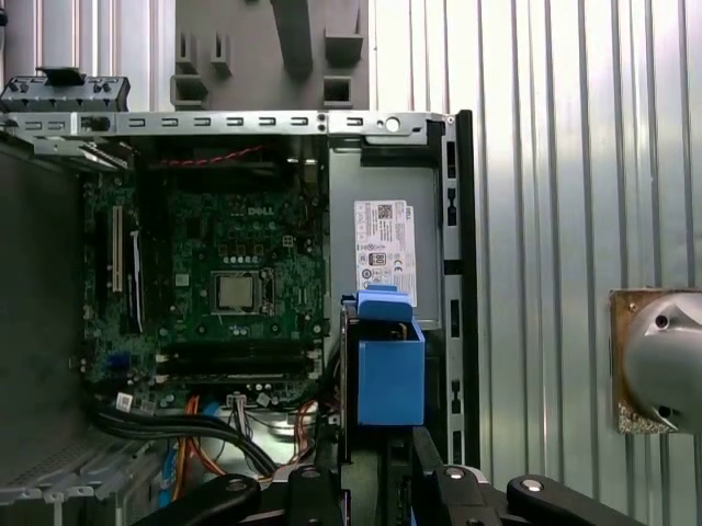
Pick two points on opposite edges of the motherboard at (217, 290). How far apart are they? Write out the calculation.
True size ≈ 24.2 cm
Endpoints: (85, 290), (324, 290)
Apparent size = 324 − 85 = 239 px
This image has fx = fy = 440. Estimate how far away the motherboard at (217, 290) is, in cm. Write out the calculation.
Distance = focal length × true size ÷ apparent size = 440 × 24.2 ÷ 239 = 44.6 cm
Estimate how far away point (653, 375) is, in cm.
43.4
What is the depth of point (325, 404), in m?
0.41
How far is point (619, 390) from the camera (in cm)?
47.1
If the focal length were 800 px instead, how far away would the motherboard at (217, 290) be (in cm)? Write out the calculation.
Distance = focal length × true size ÷ apparent size = 800 × 24.2 ÷ 239 = 81.0 cm
